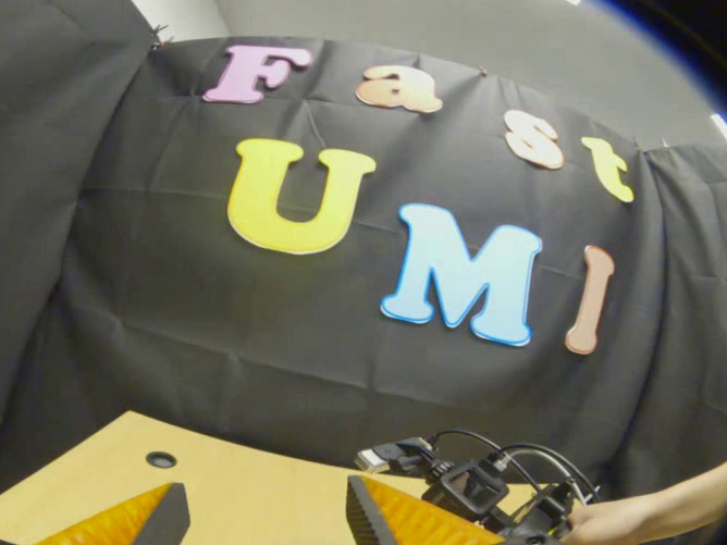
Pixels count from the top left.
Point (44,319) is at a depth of 66.5 centimeters.
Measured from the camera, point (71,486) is 27.3 centimeters away.
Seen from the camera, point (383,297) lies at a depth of 83.8 centimeters.
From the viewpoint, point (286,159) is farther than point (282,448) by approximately 15.7 centimeters.
